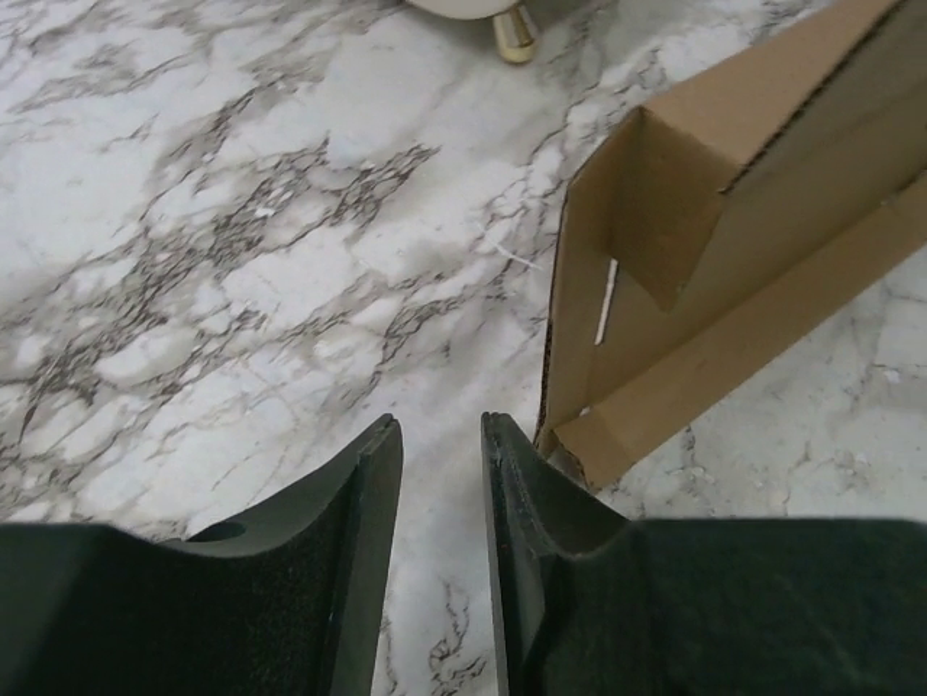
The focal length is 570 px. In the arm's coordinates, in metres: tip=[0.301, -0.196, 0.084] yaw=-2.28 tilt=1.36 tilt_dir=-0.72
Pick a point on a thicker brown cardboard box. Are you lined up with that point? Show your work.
Thicker brown cardboard box: at (732, 195)
Spot straight below the gripper: (445, 495)
Gap right in the picture ≈ 0.060 m
Gap up in the picture ≈ 0.027 m
Picture right, in the arm's axes = (cos(yaw), sin(yaw)) = (cos(-2.28), sin(-2.28)) = (-0.651, -0.759)
Picture up, in the arm's axes = (-sin(yaw), cos(yaw)) = (0.759, -0.651)
Move = gap right * picture right + gap up * picture up = 0.060 * (-0.651, -0.759) + 0.027 * (0.759, -0.651) = (-0.019, -0.063) m
New position = tip + move = (0.301, -0.196) + (-0.019, -0.063) = (0.282, -0.259) m
Length of the move = sqrt((-0.019)^2 + (-0.063)^2) = 0.066 m
Lined up (within 0.02 m)? 0.066 >= 0.02, so no
